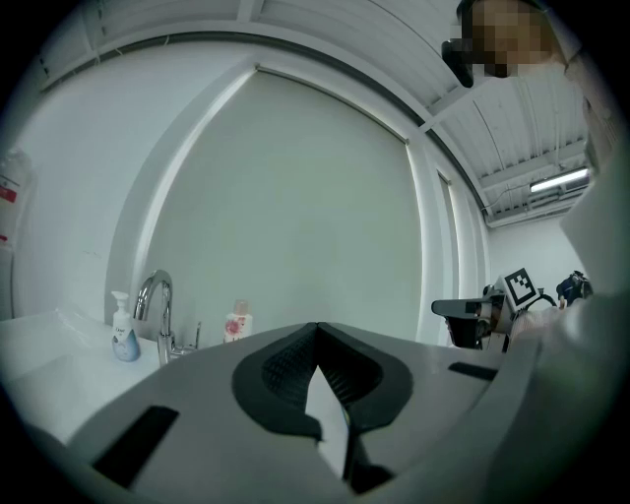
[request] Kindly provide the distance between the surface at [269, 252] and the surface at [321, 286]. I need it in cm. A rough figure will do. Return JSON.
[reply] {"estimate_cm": 26}
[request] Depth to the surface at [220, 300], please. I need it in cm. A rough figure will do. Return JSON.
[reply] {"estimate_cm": 46}
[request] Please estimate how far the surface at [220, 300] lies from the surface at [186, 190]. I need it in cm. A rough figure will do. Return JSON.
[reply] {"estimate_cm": 45}
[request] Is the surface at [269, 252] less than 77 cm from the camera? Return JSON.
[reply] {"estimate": true}
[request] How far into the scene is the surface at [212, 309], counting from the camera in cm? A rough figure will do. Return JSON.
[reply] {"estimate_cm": 44}
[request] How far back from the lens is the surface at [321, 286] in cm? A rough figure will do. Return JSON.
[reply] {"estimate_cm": 61}
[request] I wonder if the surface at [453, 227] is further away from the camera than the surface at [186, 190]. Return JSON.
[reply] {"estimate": true}
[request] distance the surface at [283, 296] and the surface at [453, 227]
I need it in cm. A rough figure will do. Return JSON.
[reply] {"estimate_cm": 198}
